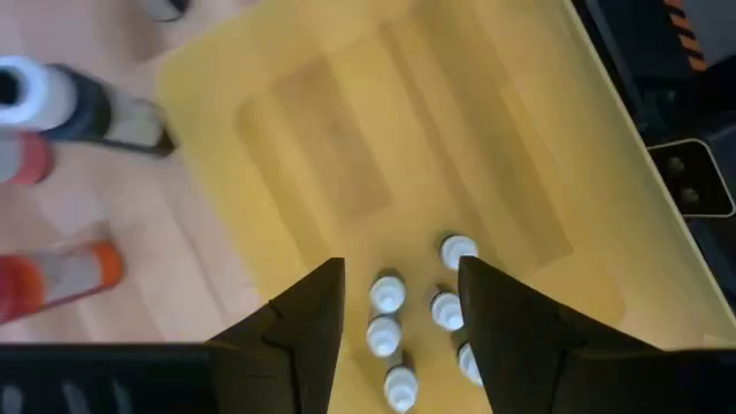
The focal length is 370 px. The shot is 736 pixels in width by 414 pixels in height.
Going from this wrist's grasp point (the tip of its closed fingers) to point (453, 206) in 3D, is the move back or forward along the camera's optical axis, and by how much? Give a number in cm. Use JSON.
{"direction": "forward", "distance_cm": 12.2}

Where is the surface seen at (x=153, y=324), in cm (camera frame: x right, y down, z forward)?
(-14.3, 7.5, 24.3)

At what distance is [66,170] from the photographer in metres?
0.242

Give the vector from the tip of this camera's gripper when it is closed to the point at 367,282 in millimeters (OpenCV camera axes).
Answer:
(-12, 26, 126)

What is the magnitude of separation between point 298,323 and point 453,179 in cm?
18.0

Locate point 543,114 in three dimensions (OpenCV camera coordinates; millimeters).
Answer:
(106, -59, 227)

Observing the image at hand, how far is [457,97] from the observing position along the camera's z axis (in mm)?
229

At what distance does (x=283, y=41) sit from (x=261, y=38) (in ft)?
0.047

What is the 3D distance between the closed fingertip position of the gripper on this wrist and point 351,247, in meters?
0.127

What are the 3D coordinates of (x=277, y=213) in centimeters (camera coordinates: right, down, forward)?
(-5.9, 0.2, 23.6)

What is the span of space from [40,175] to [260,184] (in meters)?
0.143

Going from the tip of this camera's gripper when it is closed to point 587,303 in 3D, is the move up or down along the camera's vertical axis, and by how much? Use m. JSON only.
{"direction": "down", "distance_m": 0.038}

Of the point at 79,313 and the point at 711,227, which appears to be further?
the point at 79,313

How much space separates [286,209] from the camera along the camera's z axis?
0.236m

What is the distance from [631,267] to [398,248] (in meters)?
0.144

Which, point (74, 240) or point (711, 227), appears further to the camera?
point (74, 240)

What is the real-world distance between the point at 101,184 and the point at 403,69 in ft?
0.684

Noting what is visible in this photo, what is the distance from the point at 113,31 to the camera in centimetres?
23.8

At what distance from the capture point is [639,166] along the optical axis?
0.226 meters

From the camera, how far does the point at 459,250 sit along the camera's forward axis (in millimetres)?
193

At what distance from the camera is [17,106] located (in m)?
0.146

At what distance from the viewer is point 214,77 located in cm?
23.5

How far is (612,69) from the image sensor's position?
0.225m

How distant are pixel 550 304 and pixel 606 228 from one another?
188mm
